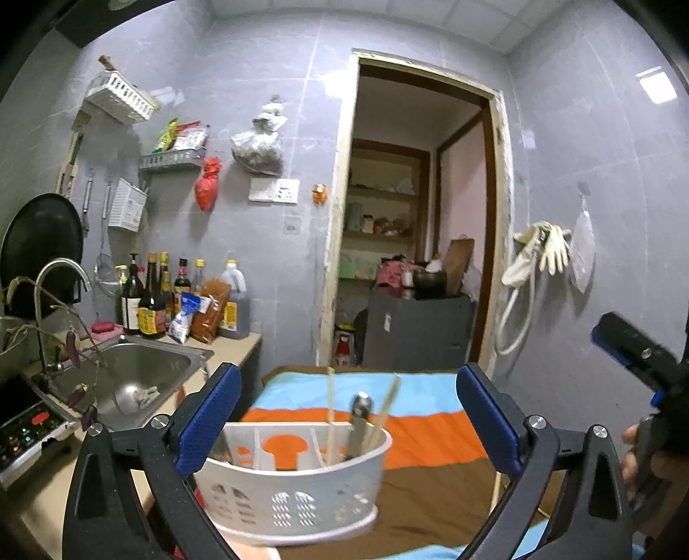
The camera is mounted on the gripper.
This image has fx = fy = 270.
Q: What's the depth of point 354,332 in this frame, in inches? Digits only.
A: 81
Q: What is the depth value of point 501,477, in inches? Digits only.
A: 10
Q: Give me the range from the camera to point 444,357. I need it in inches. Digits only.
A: 55
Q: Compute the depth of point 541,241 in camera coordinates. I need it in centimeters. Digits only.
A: 80
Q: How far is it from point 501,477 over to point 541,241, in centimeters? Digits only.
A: 87
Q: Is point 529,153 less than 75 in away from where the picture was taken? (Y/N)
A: Y
